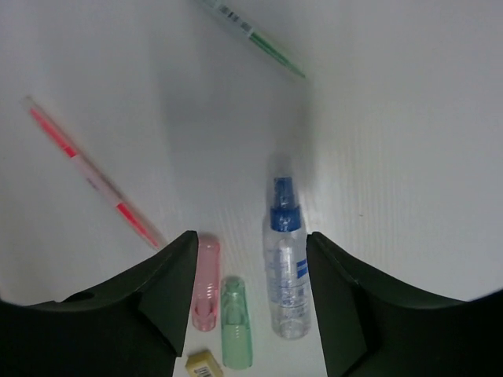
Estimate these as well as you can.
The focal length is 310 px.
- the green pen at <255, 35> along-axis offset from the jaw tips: 13.4 cm
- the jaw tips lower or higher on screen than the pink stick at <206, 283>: Higher
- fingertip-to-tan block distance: 18.7 cm
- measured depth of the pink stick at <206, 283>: 25.1 cm
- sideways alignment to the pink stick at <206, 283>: Left 3.8 cm
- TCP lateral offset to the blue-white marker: Right 2.5 cm
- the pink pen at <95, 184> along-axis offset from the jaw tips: 8.3 cm
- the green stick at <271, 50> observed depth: 21.0 cm
